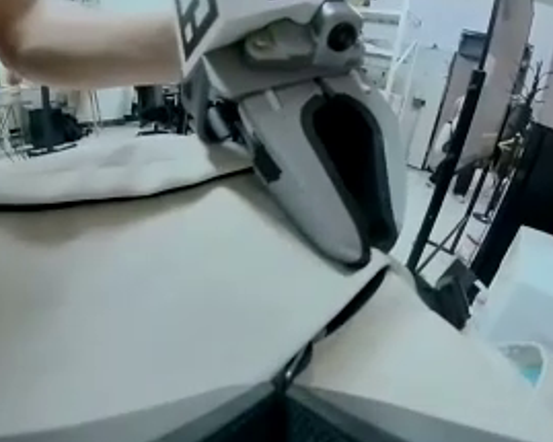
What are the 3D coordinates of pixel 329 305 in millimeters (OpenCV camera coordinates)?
(25, 40, 141)

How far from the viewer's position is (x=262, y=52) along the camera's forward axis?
0.470ft

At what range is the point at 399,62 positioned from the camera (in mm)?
2859

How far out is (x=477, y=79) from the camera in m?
0.71

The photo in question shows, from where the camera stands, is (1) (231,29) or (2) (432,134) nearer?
(1) (231,29)

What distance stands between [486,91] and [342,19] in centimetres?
90.3

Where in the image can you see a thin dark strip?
(323, 327)

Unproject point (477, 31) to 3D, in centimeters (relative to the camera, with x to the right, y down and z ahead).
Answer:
(229.7, -222.5, 288.9)

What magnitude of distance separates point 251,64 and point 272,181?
60 mm

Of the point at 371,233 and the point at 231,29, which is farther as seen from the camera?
the point at 371,233

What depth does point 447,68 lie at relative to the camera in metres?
3.38

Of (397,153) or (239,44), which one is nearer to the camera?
(239,44)

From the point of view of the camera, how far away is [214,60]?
14.1cm

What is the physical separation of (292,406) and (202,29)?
163 mm

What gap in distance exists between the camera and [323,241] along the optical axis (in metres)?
0.15

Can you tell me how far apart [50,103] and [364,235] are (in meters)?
3.50

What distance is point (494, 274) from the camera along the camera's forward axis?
0.93 meters

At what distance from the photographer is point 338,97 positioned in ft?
0.55
